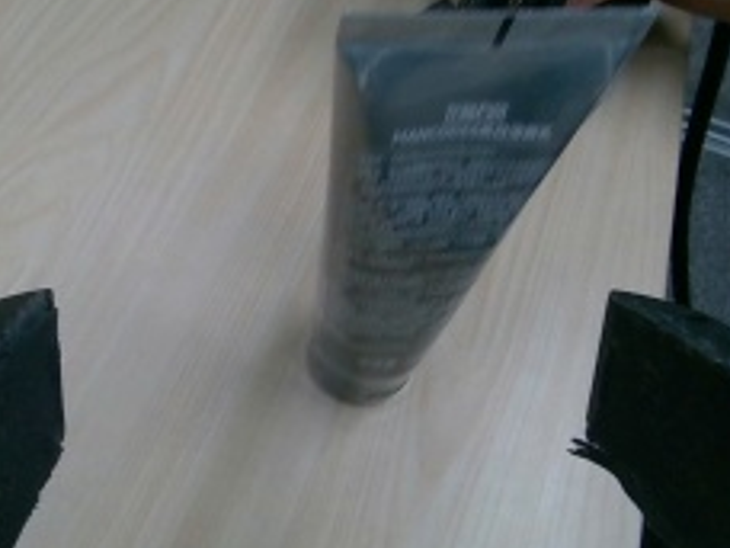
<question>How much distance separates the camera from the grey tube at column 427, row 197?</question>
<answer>approx. 15.8 cm</answer>
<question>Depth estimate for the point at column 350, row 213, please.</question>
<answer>approx. 16.3 cm</answer>
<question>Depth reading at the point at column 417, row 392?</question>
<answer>approx. 25.0 cm</answer>
